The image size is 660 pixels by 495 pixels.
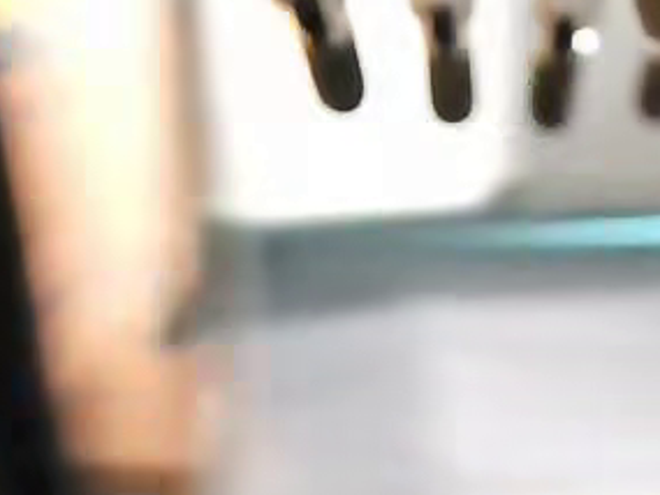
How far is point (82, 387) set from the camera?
0.197 meters

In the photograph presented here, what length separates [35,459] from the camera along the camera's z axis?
172 millimetres

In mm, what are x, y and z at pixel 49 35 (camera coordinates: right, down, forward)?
(-71, -55, 202)

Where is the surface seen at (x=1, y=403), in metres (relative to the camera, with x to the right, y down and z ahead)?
(-0.066, 0.032, 0.161)

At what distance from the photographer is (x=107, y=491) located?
20.0 centimetres

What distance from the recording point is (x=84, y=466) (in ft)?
0.626

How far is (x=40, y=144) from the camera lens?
0.546 feet

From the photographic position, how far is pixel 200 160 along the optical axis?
0.855ft

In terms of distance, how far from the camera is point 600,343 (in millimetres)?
838

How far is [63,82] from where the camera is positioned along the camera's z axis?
0.680ft

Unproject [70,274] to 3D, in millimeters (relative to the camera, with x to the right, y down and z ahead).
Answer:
(-65, 7, 198)

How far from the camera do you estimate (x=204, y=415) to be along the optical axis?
258 millimetres
